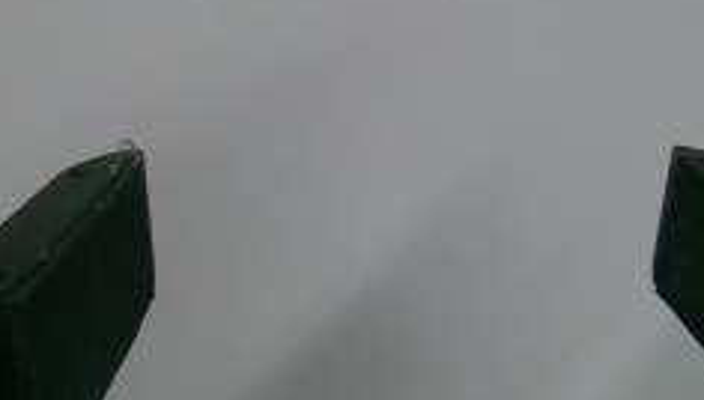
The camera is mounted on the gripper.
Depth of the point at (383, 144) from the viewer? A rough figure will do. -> approx. 18 cm
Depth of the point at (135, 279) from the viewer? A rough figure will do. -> approx. 9 cm
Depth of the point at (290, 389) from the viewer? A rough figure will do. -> approx. 15 cm
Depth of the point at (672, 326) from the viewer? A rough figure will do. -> approx. 15 cm
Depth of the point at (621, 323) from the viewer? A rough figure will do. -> approx. 15 cm
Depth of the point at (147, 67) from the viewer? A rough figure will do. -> approx. 20 cm
